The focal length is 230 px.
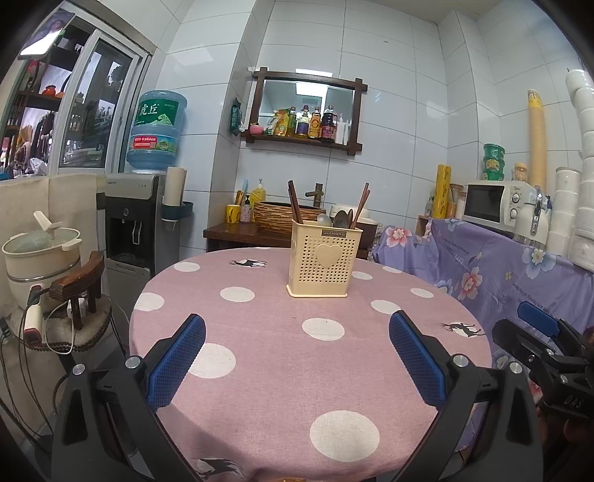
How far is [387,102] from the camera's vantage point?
1.266 metres

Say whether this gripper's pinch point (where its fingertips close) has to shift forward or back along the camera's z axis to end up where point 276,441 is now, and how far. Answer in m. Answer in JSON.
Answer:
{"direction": "forward", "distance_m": 0.024}

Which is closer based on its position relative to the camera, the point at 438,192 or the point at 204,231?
the point at 204,231

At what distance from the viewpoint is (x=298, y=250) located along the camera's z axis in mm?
448

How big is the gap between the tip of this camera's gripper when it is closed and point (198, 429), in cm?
16.6

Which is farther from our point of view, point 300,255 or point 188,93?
point 188,93

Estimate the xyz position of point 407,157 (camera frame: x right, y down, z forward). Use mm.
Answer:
(760, -632, 1361)

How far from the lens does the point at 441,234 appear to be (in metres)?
1.141

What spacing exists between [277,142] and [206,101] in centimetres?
55.8

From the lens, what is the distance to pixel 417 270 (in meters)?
0.968

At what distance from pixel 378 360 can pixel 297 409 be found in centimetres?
15.0

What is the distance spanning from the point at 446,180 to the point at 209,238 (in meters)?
1.421

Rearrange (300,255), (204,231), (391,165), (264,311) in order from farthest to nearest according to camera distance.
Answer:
1. (391,165)
2. (204,231)
3. (300,255)
4. (264,311)

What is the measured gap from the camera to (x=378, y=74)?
121.0cm

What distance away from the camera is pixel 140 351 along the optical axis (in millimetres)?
227

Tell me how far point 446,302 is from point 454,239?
69.6 centimetres

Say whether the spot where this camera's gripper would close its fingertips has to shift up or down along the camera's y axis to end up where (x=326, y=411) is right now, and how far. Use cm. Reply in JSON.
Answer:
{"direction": "down", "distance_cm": 14.0}

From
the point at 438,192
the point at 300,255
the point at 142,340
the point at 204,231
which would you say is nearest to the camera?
the point at 142,340

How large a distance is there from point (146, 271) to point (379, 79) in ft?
6.078

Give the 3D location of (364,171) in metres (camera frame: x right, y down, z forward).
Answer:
(0.435, -0.509, 1.397)

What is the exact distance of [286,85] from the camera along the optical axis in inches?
49.75

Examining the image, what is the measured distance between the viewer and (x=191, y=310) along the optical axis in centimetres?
35.7

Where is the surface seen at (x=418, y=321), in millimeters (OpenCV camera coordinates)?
(251, 151, 411)

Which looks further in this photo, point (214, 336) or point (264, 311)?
point (264, 311)

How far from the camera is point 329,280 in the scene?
0.481 meters

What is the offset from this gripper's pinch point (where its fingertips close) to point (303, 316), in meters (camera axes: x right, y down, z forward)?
(0.010, 0.088, 0.271)

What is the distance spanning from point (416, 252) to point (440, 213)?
46.7cm
